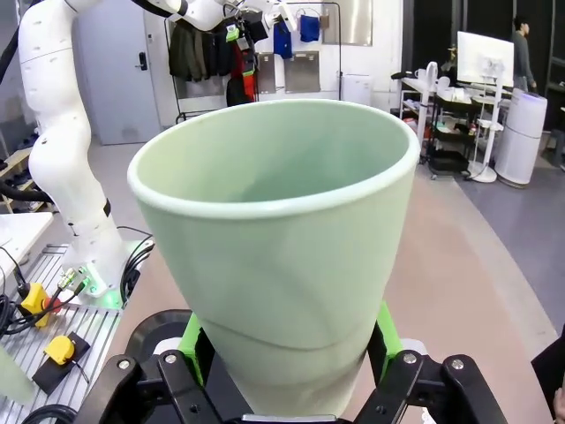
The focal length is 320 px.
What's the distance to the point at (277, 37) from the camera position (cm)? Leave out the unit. 315.3
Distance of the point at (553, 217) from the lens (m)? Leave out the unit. 1.940
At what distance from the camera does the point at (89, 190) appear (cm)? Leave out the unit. 54.8
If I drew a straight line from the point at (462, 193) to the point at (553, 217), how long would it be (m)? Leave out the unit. 0.870
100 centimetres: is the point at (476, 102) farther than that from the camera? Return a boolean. True
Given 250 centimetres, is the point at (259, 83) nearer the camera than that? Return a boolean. False
